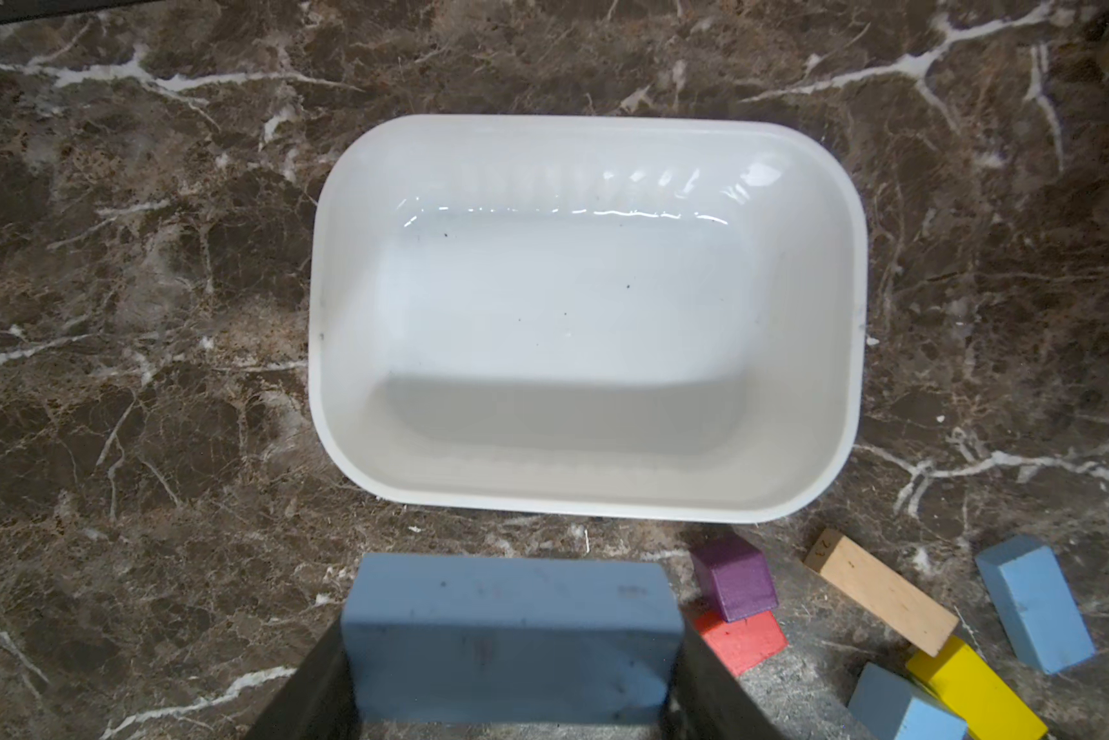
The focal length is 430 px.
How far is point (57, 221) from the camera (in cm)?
27.1
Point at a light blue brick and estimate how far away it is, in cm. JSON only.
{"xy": [897, 711], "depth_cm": 22.4}
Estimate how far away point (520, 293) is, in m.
0.254
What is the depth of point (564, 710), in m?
0.083
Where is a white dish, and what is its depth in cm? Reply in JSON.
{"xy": [588, 292], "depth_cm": 25.3}
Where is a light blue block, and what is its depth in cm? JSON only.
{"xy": [476, 638], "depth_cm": 7.8}
